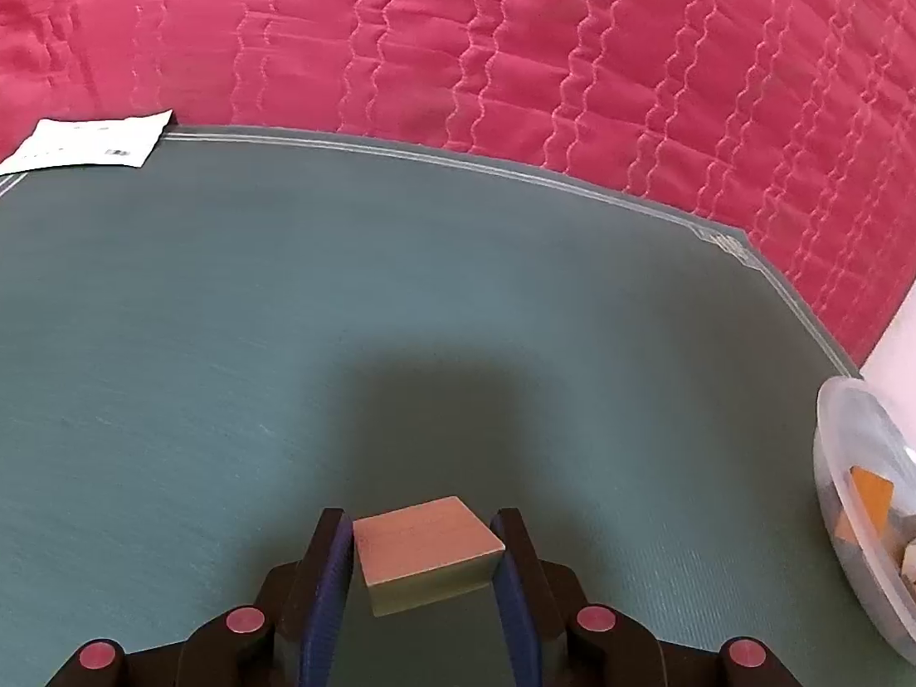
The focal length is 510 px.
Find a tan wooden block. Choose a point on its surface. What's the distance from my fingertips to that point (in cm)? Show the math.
Where the fingertips would meet: pixel (425, 522), depth ~ 13.1 cm
Tan wooden block: pixel (429, 553), depth ~ 11.2 cm
Ahead = object depth - fingertip depth = 11.2 - 13.1 = -1.9 cm
Right of the fingertips ~ 0.1 cm
Down from the fingertips ~ 0.3 cm
Total distance = sqrt(ahead**2 + right**2 + down**2) = sqrt((-1.9)**2 + 0.1**2 + 0.3**2) = 1.9 cm
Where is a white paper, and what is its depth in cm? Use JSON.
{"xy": [124, 140], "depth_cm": 33.3}
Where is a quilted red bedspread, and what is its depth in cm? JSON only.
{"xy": [747, 17], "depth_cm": 34.2}
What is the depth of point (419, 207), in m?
0.34
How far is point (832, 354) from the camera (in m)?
0.36
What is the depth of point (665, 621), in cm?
15.9
